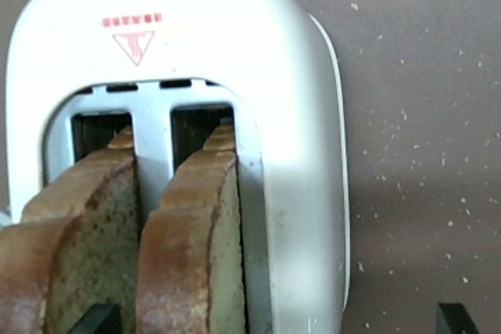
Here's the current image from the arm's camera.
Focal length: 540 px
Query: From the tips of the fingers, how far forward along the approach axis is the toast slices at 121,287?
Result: 3.0 cm.
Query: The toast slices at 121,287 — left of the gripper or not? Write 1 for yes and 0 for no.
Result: 1
